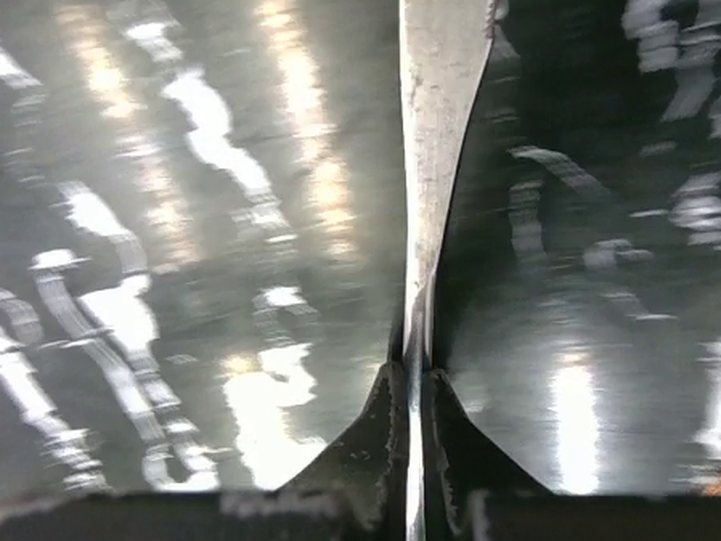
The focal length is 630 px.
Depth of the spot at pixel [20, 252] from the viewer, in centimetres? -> 15.8cm
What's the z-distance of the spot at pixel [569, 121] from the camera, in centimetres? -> 10.6cm
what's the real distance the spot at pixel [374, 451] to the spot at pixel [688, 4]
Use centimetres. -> 8.2cm
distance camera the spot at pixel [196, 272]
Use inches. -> 5.8in
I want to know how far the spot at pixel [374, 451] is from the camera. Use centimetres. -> 9.0cm
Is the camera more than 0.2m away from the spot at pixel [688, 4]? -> No
